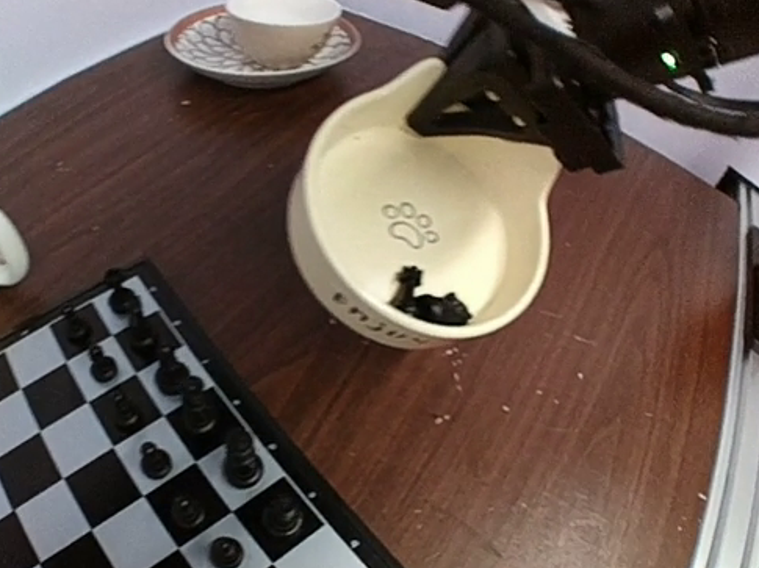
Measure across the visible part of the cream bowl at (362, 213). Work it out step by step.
Actual size ≈ 12.9 cm
Edges: (316, 131), (531, 304)
Size in pixels = √((531 - 316)² + (304 - 131)²) = 276 px
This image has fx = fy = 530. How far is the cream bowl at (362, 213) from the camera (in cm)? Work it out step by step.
Depth = focal length × actual size / size in pixels = 530 × 12.9 / 276 = 24.8 cm
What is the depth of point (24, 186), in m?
0.369
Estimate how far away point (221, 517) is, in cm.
23.2
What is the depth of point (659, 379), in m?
0.337
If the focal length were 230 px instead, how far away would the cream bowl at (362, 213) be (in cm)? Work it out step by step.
Depth = focal length × actual size / size in pixels = 230 × 12.9 / 276 = 10.8 cm
